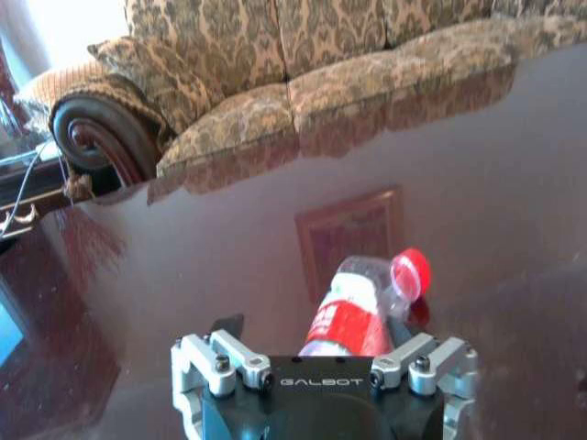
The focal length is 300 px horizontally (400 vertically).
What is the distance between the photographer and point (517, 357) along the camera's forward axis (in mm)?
221

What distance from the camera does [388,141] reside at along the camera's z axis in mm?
558

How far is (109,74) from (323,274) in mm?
1157

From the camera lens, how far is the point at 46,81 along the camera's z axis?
1.387 metres

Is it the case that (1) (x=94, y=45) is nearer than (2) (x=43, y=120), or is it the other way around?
(1) (x=94, y=45)

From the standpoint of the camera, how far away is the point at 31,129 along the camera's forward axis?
1552 mm

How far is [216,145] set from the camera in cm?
105.6

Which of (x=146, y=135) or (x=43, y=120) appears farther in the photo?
(x=43, y=120)

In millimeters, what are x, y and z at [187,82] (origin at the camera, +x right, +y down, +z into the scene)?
(-467, -445, 1263)

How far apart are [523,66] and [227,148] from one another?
2.798 feet

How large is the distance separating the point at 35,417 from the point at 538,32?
4.851 ft

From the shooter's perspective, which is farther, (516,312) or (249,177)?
(249,177)

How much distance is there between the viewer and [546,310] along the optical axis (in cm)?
24.2

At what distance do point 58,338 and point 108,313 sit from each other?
6.0cm

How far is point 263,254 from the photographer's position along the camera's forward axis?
15.47 inches

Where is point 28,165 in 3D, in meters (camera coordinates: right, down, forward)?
(-1.068, -0.169, 1.176)

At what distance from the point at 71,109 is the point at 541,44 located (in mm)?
1614

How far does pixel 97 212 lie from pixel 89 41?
60.14 inches

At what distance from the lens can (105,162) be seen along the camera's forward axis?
1100mm

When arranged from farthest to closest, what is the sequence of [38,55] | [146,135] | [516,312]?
[38,55] > [146,135] > [516,312]

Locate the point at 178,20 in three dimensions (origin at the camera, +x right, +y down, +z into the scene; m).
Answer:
(-0.580, -0.737, 1.446)

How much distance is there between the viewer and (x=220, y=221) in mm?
491

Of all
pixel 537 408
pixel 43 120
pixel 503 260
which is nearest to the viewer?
pixel 537 408
